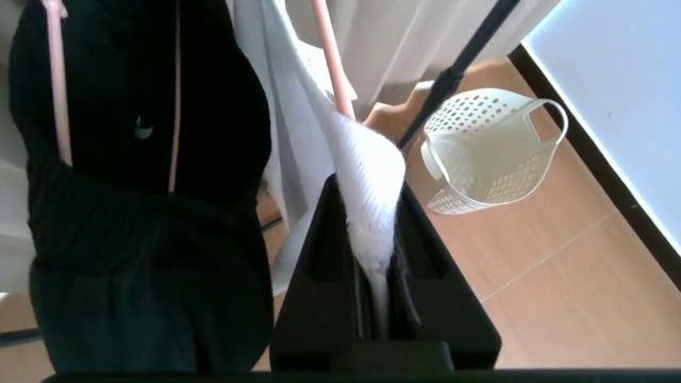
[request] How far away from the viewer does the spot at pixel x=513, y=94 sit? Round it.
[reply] It's about 1.07m away.
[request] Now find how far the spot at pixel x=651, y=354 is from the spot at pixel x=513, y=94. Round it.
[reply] Roughly 1.03m.
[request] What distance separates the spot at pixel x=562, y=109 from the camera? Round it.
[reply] Somewhere near 1.27m.
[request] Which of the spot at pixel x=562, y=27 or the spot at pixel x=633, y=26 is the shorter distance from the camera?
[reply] That's the spot at pixel x=633, y=26.
